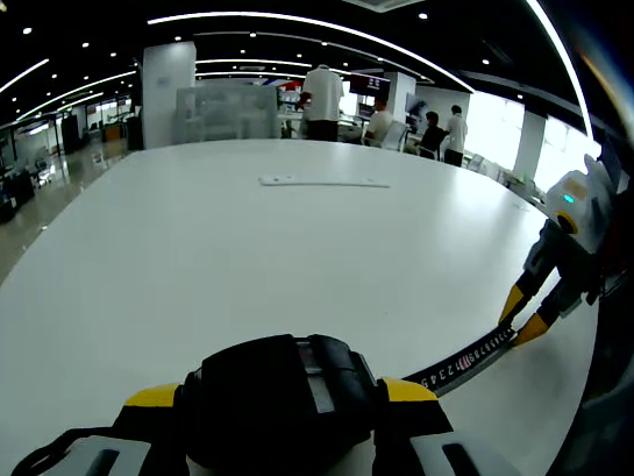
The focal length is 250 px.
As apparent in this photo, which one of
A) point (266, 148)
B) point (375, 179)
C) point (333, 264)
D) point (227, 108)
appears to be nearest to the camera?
point (333, 264)

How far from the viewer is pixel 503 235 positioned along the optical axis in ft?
1.282

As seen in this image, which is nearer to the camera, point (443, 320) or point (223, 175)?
point (443, 320)

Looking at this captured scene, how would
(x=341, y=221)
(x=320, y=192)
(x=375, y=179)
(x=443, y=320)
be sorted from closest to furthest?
(x=443, y=320)
(x=341, y=221)
(x=320, y=192)
(x=375, y=179)

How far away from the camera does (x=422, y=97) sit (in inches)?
234.00

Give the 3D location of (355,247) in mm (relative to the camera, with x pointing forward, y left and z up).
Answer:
(282, -44, -10)

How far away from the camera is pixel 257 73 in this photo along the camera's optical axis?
212.25 inches

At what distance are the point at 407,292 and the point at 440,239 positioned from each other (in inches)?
5.73

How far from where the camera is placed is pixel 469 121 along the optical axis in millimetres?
5023

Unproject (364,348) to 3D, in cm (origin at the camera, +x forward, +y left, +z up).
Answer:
(16.9, -3.7, -8.1)

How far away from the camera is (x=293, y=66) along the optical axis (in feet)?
17.996

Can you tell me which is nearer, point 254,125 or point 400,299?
point 400,299

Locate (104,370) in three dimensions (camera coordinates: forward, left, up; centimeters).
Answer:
(11.0, 15.5, -9.4)

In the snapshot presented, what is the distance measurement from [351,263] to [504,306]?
19.3 cm

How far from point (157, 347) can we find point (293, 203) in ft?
0.885

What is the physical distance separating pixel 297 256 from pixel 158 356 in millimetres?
164

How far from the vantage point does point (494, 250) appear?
1.086 feet

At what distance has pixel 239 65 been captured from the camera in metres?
5.145

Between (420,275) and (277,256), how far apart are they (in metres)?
0.156

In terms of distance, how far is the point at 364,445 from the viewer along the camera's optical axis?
106 mm

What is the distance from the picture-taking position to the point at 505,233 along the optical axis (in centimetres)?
40.3

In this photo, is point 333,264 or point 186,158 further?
point 186,158

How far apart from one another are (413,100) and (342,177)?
6.833 meters
